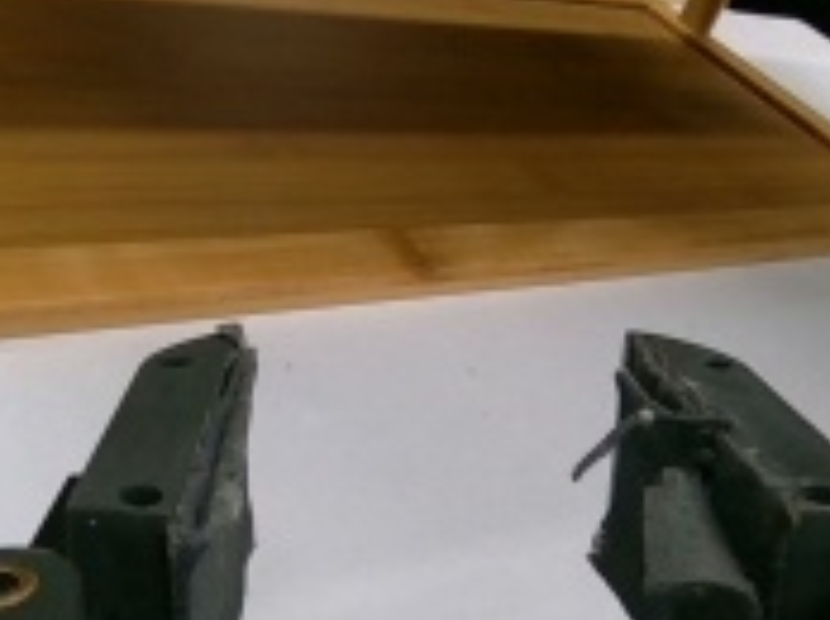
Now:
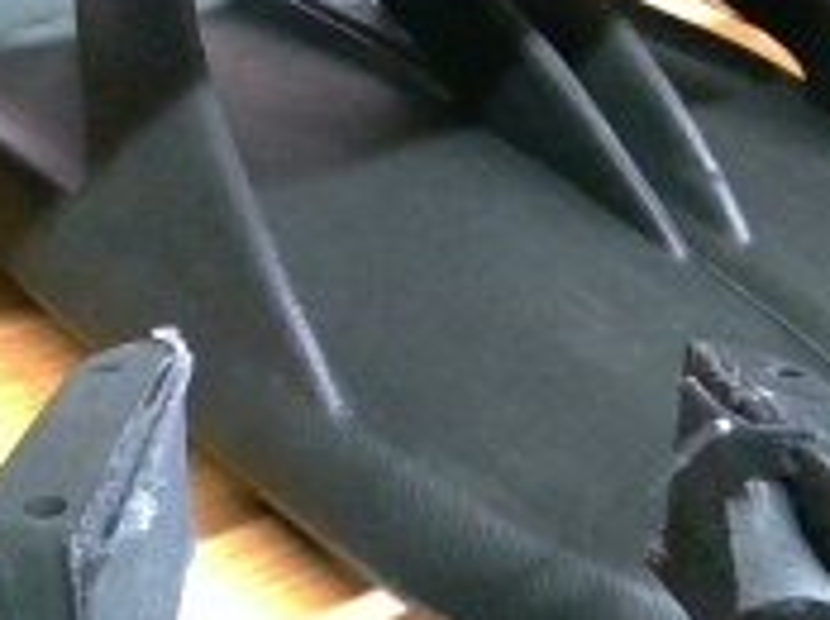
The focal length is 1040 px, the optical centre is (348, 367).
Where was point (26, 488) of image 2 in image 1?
on the gripper
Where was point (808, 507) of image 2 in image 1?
on the gripper
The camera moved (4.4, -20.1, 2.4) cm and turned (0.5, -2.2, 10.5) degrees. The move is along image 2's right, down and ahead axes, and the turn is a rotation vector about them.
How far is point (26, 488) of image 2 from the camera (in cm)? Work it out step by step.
Same point in image 1: it moves with the camera, so can't triangulate
Estimated depth ≈ 7.6 cm
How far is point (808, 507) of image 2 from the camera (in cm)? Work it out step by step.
Same point in image 1: it moves with the camera, so can't triangulate
Estimated depth ≈ 8.3 cm
